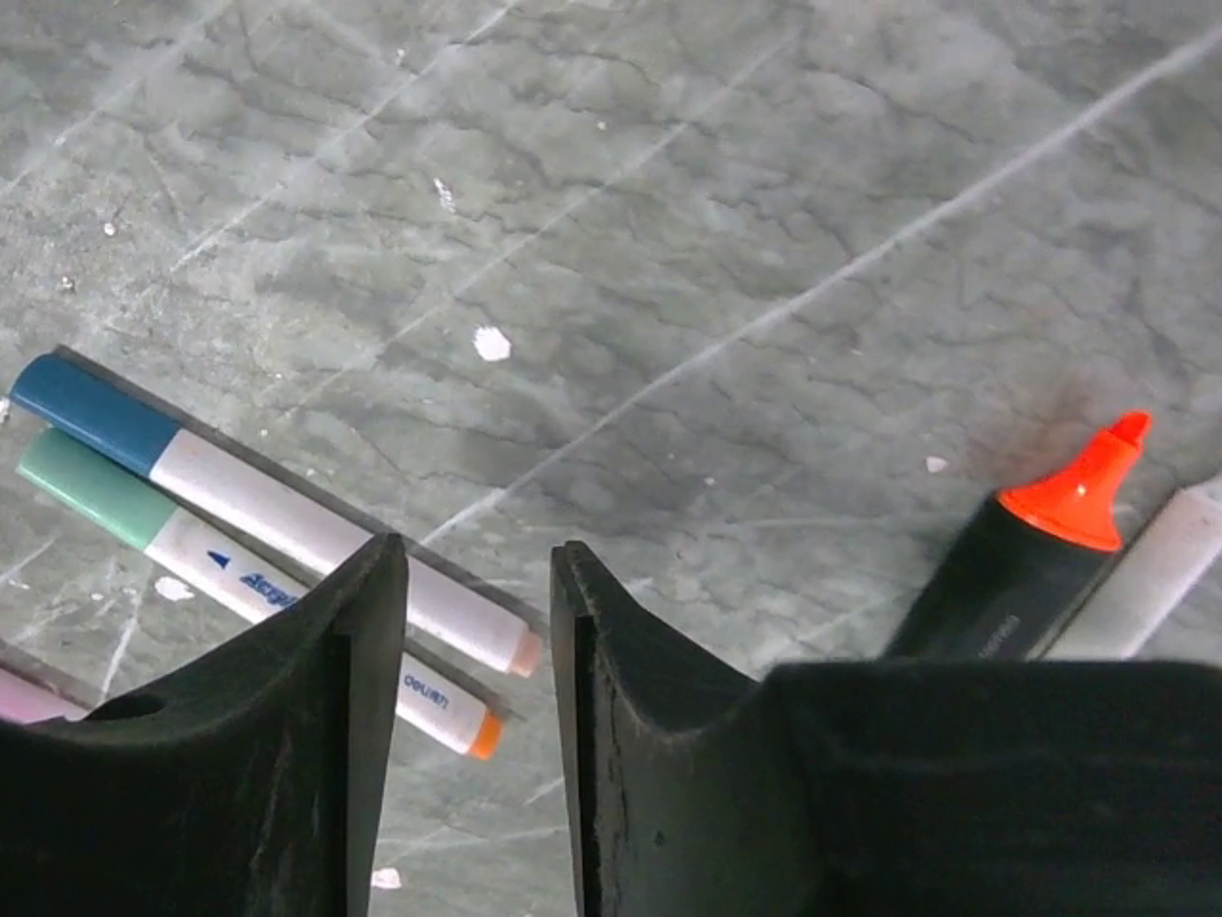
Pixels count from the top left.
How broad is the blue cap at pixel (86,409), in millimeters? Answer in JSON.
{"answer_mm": 13}
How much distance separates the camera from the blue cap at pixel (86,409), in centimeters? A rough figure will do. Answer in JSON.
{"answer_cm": 17}
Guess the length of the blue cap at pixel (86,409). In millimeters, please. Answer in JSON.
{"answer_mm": 31}
